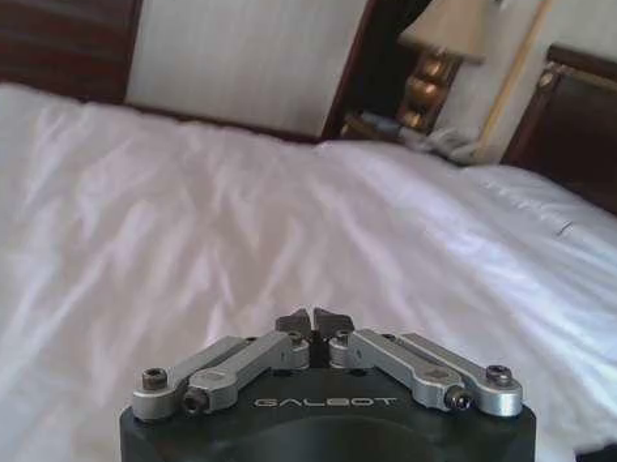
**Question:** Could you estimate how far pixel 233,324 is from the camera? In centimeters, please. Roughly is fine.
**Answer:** approx. 74 cm

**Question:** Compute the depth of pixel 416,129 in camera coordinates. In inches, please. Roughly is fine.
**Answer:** approx. 104 in

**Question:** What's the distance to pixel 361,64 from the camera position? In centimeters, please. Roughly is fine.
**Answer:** approx. 357 cm

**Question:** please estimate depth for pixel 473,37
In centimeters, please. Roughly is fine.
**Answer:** approx. 242 cm

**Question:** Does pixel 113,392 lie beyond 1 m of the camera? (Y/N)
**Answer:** N

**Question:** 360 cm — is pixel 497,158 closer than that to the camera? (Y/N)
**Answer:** Y

